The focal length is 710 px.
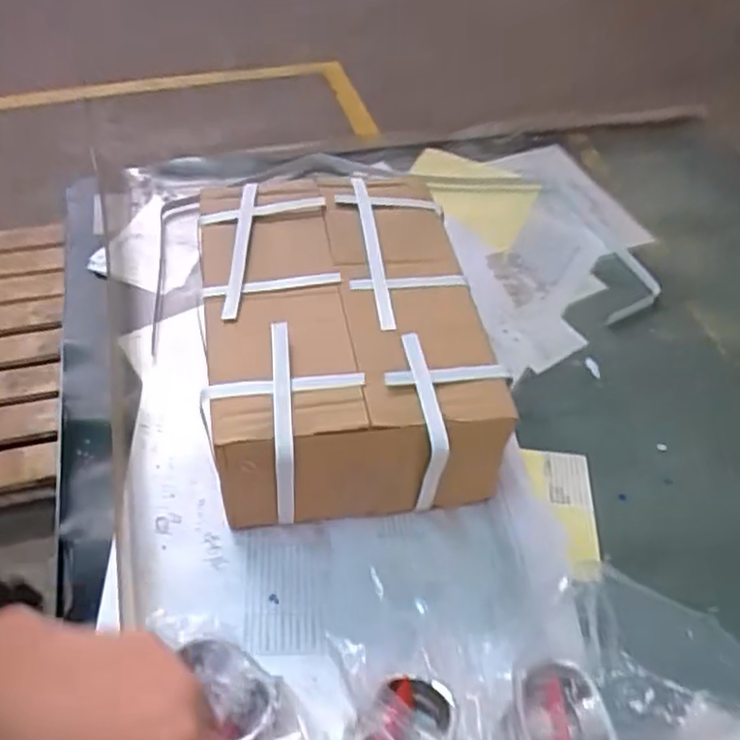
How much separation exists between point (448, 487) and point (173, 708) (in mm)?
315

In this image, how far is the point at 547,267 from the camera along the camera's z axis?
79.1cm

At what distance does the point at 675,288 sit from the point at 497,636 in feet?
1.473

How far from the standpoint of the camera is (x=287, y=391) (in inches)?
19.97

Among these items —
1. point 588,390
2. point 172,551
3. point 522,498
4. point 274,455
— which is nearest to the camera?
point 274,455

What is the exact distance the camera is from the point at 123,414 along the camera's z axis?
62.8 cm

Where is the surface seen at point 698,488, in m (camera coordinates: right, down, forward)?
(0.281, 0.104, 0.618)

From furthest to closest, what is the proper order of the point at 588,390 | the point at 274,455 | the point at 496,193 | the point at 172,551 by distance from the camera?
the point at 496,193 → the point at 588,390 → the point at 172,551 → the point at 274,455

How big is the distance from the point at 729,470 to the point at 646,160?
0.477 metres

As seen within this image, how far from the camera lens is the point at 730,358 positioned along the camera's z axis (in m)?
0.724

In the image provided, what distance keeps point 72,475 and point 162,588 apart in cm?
13.2

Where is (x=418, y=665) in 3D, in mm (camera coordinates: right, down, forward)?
(33, 205, 479)

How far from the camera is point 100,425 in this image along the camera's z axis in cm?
64.2

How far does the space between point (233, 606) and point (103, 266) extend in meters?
0.424

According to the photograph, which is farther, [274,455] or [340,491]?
[340,491]

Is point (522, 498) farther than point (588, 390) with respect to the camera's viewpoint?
No

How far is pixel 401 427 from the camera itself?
498mm

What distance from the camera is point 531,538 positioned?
0.564 metres

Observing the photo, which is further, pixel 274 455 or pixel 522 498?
pixel 522 498

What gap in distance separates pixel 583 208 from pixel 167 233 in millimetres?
476

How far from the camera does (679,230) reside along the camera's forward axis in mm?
866

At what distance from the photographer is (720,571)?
55.8 centimetres

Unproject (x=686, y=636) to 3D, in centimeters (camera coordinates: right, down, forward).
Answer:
(18.8, 16.0, 42.1)
